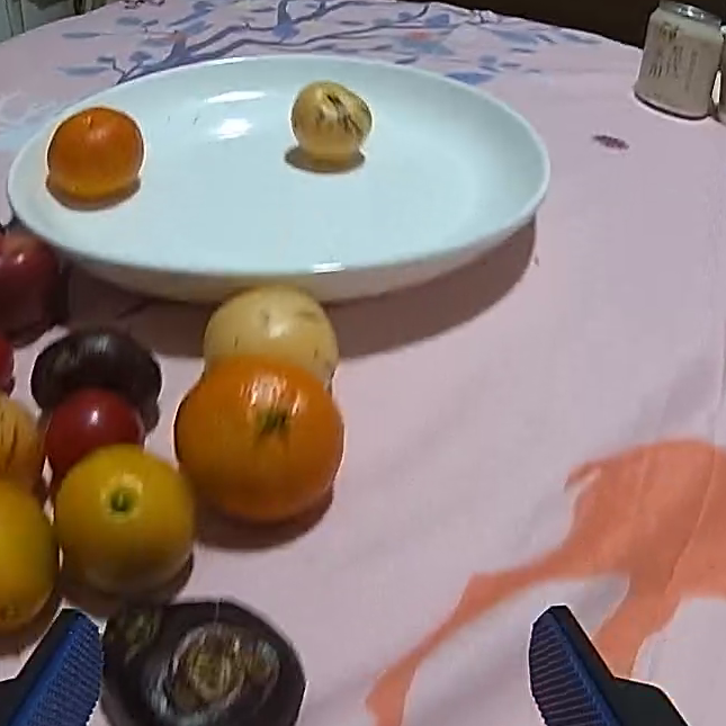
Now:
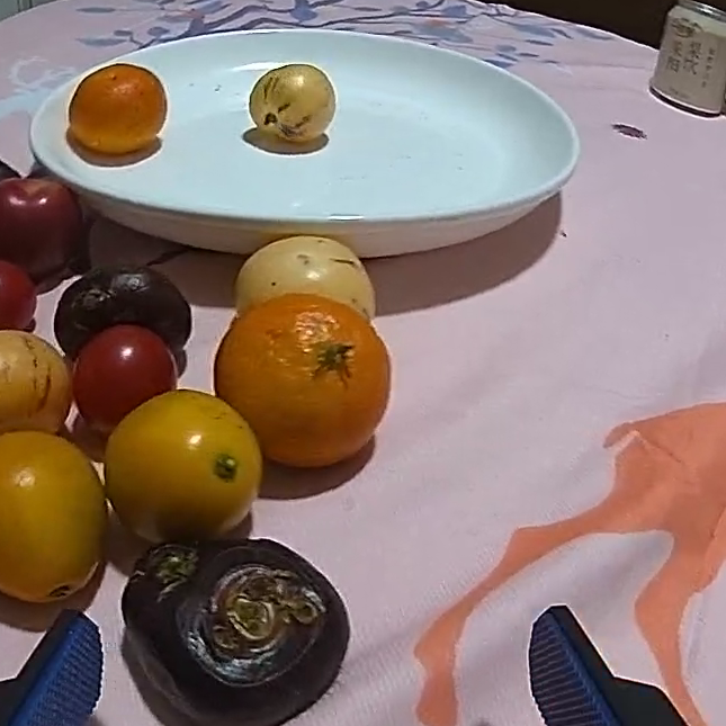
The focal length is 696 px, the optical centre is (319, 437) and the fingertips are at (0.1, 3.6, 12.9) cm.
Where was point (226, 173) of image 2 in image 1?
[201, 215]
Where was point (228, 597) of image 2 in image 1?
[189, 656]
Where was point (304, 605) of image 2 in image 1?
[260, 661]
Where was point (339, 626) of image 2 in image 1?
[293, 680]
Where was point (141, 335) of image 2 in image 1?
[107, 399]
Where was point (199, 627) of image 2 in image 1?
[162, 685]
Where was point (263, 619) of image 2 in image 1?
[221, 676]
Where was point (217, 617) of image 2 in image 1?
[179, 675]
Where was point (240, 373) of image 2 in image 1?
[196, 435]
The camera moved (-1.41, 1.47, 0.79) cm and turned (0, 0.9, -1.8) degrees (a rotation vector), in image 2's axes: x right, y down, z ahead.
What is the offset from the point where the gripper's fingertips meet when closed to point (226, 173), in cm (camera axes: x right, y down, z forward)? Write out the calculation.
In image 1: (201, 215)
Lens distortion: too large to triangulate
Depth ≈ 29.7 cm
Right of the camera ≈ -4.2 cm
Down from the camera ≈ -11.9 cm
From the fingertips = (right, down, depth) − fingertips = (-4.2, -11.9, 29.7) − (0.1, 3.6, 12.9) = (-4.3, -15.5, 16.8) cm
Would closing now pinch that exact spot? no
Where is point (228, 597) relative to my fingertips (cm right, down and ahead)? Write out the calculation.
In image 1: (189, 656)
Lens distortion: too large to triangulate
Depth ≈ 13.5 cm
Right of the camera = (x − centre x) × depth / focal length = (228 − 319) × 13.5 / 696 = -1.8 cm
Down from the camera = (y − centre y) × depth / focal length = (597 − 437) × 13.5 / 696 = 3.1 cm
From the fingertips = (right, down, depth) − fingertips = (-1.8, 3.1, 13.5) − (0.1, 3.6, 12.9) = (-1.9, -0.5, 0.6) cm
Would closing now pinch that exact spot? maybe
